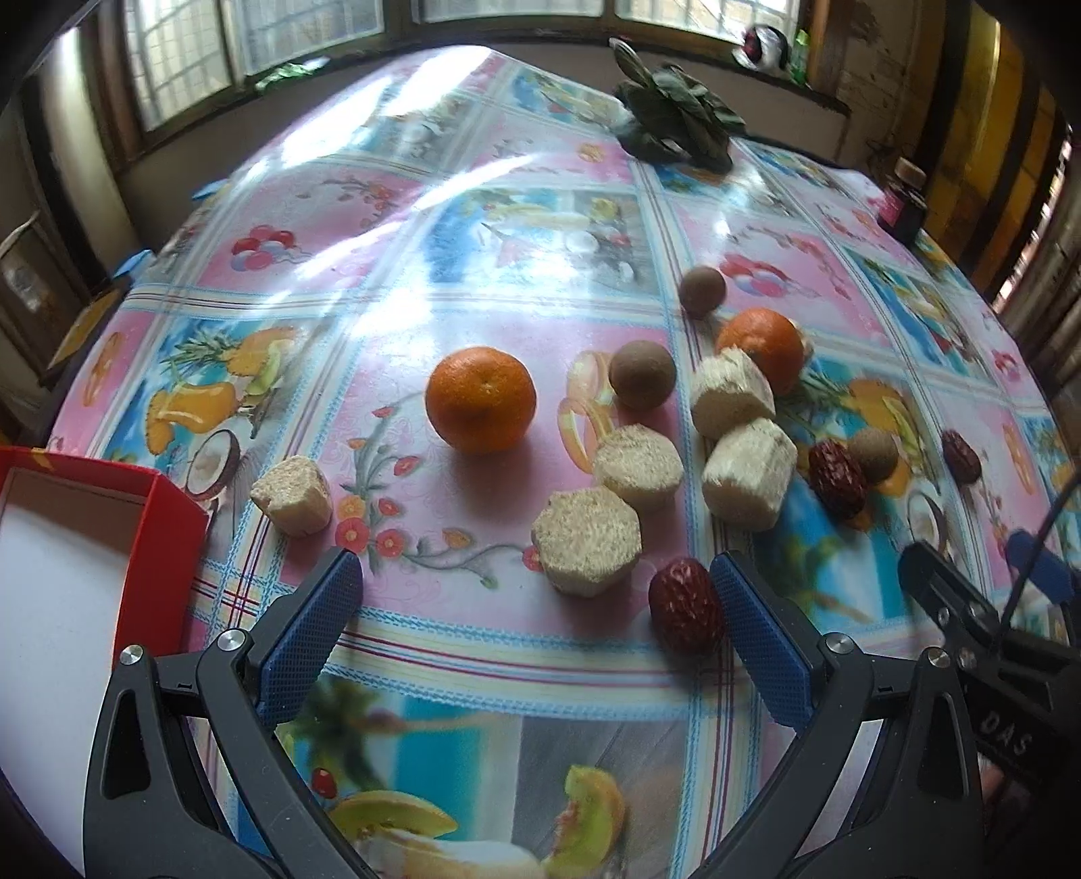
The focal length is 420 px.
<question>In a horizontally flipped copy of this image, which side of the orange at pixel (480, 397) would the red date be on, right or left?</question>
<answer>left</answer>
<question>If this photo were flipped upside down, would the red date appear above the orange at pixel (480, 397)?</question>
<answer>yes</answer>
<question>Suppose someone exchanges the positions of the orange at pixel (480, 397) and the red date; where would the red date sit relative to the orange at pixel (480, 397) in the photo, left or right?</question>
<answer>left</answer>
